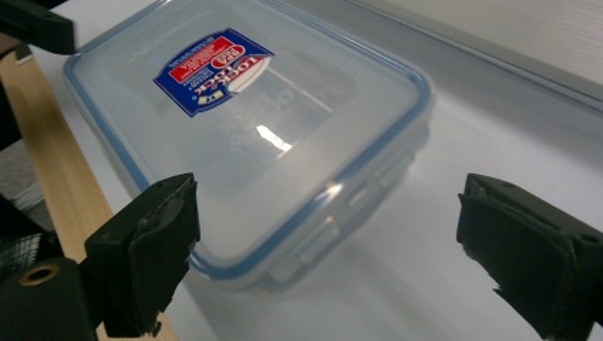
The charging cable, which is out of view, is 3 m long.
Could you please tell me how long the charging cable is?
The charging cable is 3 m long.

Assess if the label @ (x=214, y=76) is at a larger distance from the camera than the blue-edged lid @ (x=249, y=128). Answer in JSON.
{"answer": true}

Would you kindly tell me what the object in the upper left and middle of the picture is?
It is a clear plastic storage container with a blue-edged lid.

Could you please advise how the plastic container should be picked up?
Grip opposite sides firmly, keeping it level

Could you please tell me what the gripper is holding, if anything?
The gripper is not holding anything, as its jaws are open and empty.

